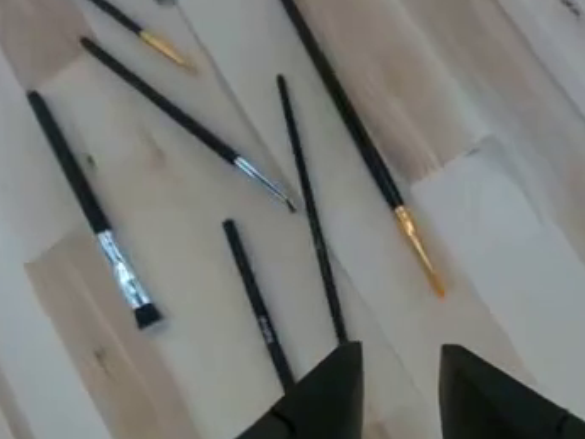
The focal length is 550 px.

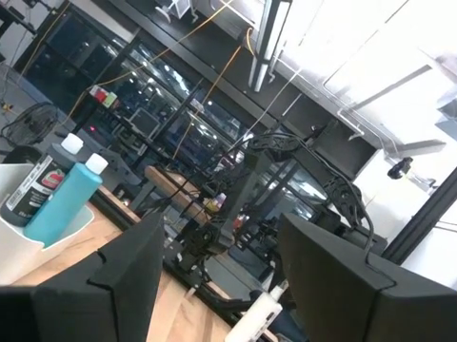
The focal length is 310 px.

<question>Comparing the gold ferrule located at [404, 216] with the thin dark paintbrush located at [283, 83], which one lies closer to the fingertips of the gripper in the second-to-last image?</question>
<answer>The gold ferrule.</answer>
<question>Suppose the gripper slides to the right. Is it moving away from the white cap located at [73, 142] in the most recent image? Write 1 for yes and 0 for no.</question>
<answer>1</answer>
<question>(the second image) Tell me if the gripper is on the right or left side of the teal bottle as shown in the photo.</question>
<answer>Right.</answer>
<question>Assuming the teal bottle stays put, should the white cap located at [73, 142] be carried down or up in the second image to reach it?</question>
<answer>Down.</answer>
